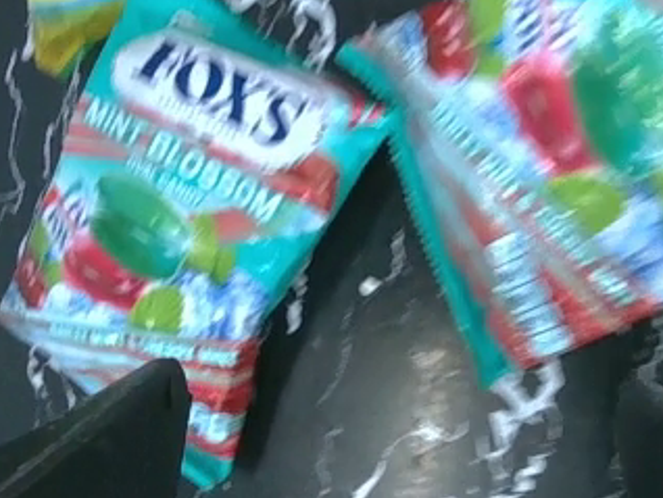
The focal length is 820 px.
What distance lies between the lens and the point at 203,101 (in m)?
0.307

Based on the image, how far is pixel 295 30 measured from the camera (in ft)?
1.087

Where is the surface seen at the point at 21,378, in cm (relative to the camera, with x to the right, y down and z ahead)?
(-13.5, 5.7, 36.7)

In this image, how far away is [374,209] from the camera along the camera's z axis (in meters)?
0.307

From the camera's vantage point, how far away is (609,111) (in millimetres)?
247

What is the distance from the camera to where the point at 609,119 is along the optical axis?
0.808 feet

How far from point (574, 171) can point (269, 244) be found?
0.344 feet

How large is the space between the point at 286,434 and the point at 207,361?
4.4 centimetres

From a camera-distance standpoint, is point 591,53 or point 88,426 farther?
point 591,53

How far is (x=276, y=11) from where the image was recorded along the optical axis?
33.6 cm

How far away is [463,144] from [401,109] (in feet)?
0.091

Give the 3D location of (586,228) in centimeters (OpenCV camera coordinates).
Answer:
(8.0, -0.7, 25.0)

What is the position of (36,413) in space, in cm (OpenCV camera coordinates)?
(-12.7, 7.2, 36.1)

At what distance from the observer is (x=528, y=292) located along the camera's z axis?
258 millimetres

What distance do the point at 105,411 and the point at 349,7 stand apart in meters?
0.234

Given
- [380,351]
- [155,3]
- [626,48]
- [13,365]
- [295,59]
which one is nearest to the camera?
[626,48]

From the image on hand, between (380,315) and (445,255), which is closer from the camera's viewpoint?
(445,255)

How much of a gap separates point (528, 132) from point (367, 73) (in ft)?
0.204

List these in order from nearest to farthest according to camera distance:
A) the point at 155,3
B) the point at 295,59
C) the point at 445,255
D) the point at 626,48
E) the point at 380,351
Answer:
the point at 626,48 → the point at 445,255 → the point at 380,351 → the point at 295,59 → the point at 155,3

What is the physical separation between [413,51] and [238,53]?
72mm

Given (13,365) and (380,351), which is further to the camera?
(13,365)

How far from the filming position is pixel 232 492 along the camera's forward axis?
0.316 meters

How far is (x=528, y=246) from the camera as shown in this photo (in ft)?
0.843
